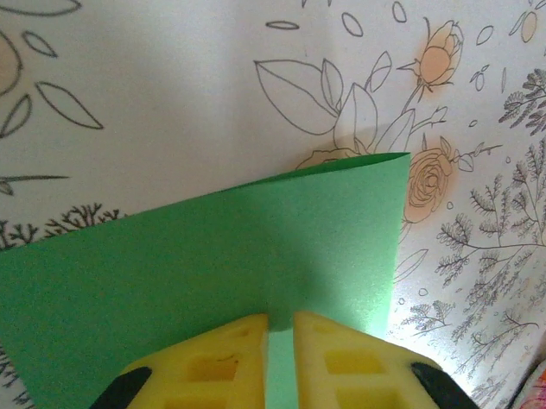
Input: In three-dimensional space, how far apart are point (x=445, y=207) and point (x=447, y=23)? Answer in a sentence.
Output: I get 6.2 cm.
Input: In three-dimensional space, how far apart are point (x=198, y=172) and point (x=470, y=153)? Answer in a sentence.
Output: I get 10.1 cm.
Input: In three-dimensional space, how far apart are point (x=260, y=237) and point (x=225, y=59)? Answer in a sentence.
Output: I get 4.0 cm.
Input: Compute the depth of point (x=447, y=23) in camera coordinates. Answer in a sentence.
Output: The depth is 9.3 cm.
